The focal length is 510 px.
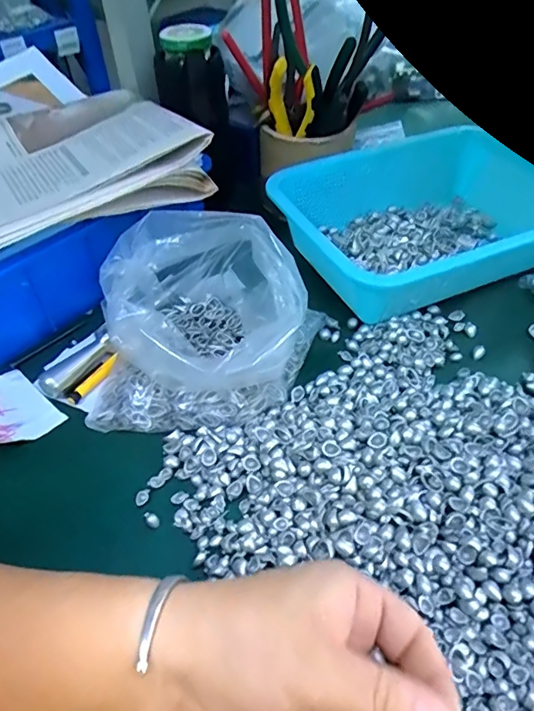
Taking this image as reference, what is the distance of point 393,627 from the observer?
0.208m

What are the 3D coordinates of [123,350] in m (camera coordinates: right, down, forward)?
(-0.109, -0.004, 0.390)

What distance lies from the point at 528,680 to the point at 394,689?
0.116 m

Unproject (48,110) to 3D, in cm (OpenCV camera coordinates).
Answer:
(-20.0, -22.4, 47.0)

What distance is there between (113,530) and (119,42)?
431 mm

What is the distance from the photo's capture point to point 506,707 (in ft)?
0.806

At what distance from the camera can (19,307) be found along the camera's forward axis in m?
0.411

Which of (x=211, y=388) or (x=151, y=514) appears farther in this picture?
(x=211, y=388)

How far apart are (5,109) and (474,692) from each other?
0.570m

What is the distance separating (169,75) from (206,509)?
39.5 cm

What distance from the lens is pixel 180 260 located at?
0.406 m

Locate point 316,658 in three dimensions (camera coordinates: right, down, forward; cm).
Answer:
(1.7, 10.6, 17.9)

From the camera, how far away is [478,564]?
290 mm

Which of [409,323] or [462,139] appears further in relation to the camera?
[462,139]

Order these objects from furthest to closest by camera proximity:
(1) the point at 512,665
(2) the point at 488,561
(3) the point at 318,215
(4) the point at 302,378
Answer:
(3) the point at 318,215 > (4) the point at 302,378 > (2) the point at 488,561 > (1) the point at 512,665

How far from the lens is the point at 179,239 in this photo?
0.398m

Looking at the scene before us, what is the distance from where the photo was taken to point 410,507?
30.9 centimetres

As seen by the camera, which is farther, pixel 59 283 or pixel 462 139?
pixel 462 139

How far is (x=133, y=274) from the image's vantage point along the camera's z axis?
1.277 ft

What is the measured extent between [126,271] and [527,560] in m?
0.326

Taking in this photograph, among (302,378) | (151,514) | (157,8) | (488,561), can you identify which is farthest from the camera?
(157,8)

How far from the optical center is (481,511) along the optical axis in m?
0.308

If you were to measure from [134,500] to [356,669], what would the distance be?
0.190 meters
